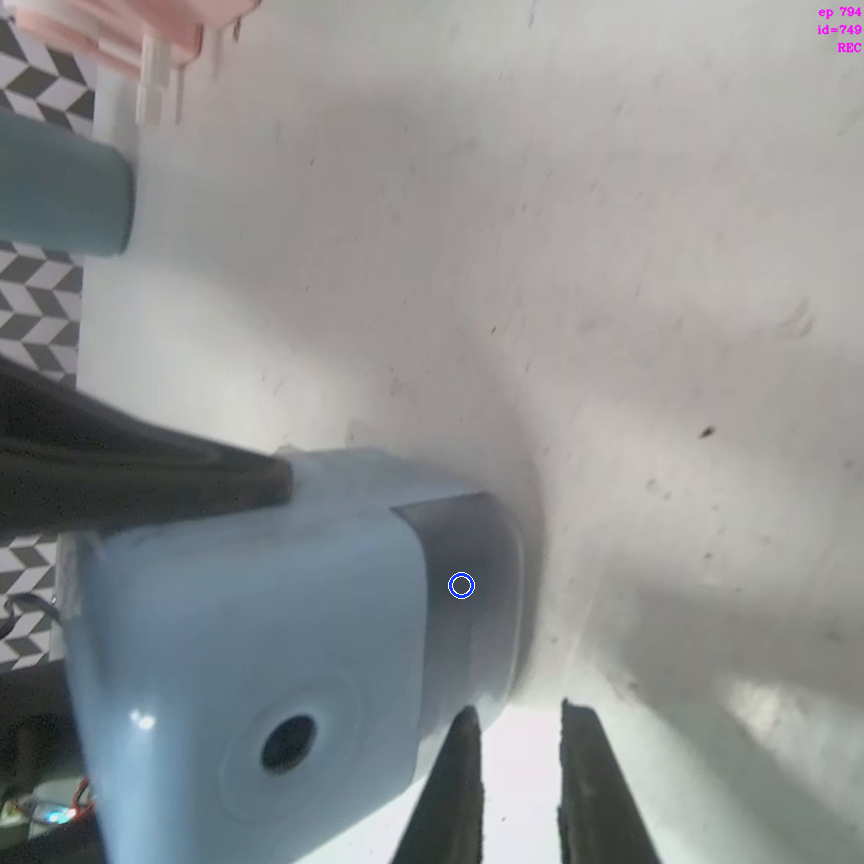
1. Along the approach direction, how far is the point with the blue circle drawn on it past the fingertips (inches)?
0.8 inches
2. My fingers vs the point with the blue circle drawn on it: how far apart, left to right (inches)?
Left: 0.3 inches
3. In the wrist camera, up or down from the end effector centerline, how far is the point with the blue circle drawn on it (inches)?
Up: 0.4 inches
